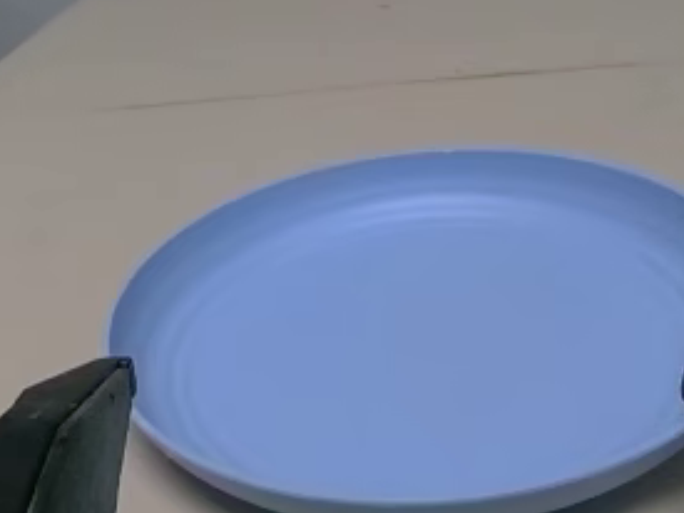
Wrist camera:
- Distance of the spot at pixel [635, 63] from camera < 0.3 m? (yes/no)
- No
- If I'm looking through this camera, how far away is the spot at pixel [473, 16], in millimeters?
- About 600 mm.
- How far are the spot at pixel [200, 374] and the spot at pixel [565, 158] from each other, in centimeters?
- Around 15.1 cm, point to point.
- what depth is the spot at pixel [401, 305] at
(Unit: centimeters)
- It's about 31.4 cm away.
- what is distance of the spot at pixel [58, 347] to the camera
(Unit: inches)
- About 12.9 in.
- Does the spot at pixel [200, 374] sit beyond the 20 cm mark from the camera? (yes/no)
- Yes
